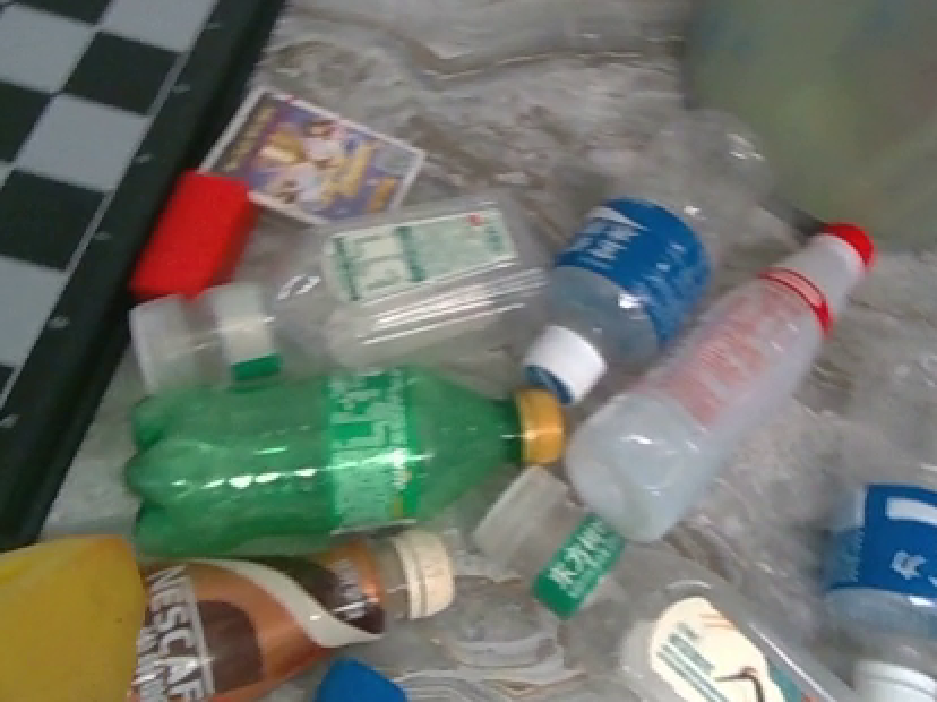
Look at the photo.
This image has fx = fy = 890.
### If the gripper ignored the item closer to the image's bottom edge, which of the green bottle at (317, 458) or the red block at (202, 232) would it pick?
the red block

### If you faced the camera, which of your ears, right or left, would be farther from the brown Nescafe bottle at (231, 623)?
left

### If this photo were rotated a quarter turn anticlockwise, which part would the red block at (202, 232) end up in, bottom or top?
bottom

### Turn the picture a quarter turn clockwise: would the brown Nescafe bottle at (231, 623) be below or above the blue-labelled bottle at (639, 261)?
above

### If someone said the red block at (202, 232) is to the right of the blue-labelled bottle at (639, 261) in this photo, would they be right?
no

